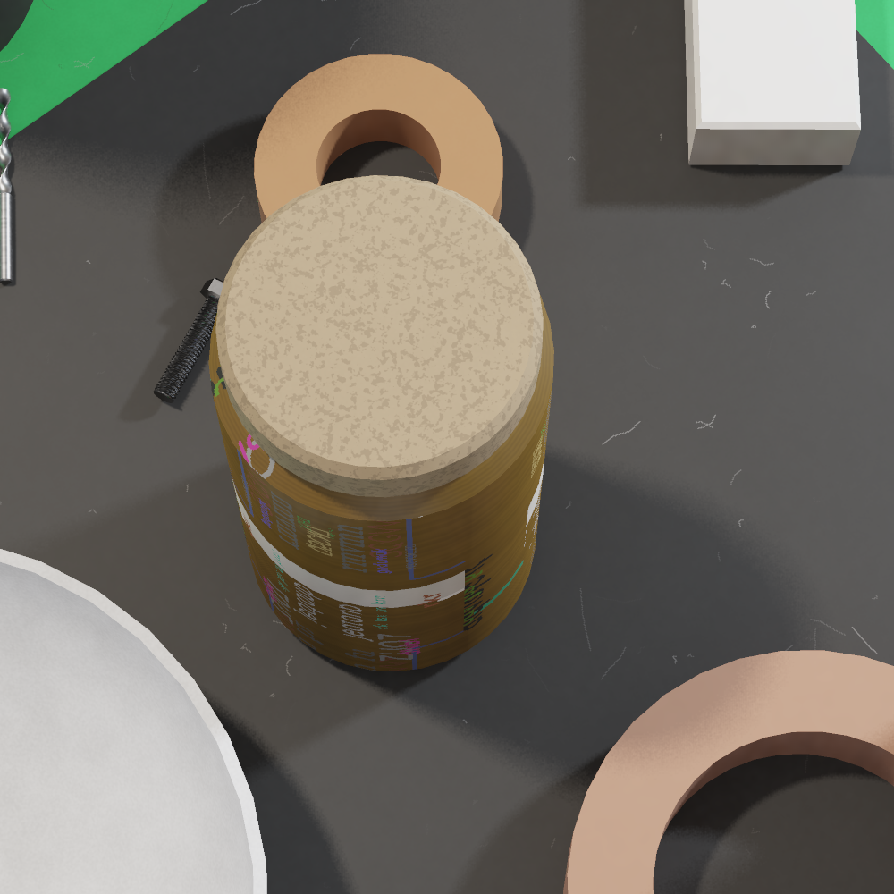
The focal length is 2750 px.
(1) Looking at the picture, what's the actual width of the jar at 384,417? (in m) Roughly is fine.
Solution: 0.07 m.
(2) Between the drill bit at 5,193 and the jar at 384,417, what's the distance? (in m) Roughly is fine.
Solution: 0.21 m.
